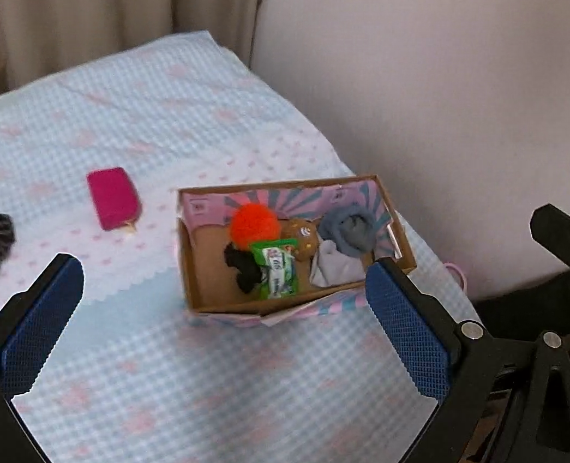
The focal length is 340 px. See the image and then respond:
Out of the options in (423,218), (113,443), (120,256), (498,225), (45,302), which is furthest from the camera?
(423,218)

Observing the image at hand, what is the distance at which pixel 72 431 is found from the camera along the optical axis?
346mm

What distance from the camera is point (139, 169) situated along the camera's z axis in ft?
1.870

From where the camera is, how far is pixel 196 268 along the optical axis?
49.4cm

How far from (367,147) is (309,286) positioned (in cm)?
43.2

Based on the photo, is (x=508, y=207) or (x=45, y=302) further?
(x=508, y=207)

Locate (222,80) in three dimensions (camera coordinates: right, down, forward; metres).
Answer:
(-0.141, -0.351, 0.718)

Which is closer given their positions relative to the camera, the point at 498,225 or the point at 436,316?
the point at 436,316

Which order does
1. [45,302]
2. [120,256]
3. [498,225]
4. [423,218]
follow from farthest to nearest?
[423,218]
[498,225]
[120,256]
[45,302]

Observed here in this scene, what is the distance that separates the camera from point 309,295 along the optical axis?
418mm

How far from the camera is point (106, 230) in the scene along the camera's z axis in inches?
19.71

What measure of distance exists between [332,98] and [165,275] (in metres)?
0.601

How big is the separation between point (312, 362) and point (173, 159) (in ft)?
1.425

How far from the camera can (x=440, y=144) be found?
62.1 cm

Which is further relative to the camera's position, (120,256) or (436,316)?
(120,256)

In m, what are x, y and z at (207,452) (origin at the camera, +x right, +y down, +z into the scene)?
(-0.087, 0.312, 0.382)

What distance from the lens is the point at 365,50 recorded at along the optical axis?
2.150 ft

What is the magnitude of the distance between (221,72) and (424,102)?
473mm

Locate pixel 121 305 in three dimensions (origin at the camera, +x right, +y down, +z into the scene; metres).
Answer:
(-0.238, 0.121, 0.456)

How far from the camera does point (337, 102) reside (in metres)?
0.802

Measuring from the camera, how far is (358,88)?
72.7 cm

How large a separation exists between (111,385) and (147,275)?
184 millimetres

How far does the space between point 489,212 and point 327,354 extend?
41.4cm
